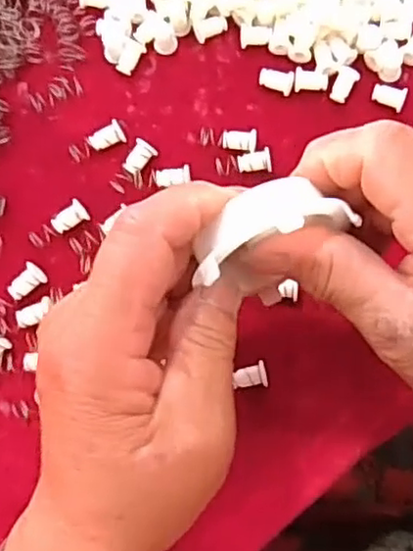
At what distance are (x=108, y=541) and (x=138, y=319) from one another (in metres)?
0.07

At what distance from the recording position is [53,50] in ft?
1.05

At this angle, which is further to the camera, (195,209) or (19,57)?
(19,57)

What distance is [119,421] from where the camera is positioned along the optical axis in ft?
0.61

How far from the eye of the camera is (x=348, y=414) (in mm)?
287

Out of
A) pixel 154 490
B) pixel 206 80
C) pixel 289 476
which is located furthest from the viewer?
pixel 206 80

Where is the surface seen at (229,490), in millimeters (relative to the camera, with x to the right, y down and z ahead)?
(11, 94, 284)

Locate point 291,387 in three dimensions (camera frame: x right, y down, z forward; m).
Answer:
(0.040, 0.051, 0.293)

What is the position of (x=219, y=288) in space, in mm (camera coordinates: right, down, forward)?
(5, 4, 213)

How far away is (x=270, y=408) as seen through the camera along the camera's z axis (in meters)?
0.29

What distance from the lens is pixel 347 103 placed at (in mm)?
308

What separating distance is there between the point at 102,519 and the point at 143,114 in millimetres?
195

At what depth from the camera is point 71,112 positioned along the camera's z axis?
32.0 cm

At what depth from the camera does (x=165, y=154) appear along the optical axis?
0.31 meters

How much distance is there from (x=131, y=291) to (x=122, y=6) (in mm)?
195

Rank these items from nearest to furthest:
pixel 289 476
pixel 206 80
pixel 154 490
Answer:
pixel 154 490, pixel 289 476, pixel 206 80

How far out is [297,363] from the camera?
11.56 inches

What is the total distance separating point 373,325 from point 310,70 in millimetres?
157

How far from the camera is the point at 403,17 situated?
0.31 meters

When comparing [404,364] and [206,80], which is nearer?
[404,364]

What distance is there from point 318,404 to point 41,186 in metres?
0.17

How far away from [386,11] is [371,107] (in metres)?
0.05
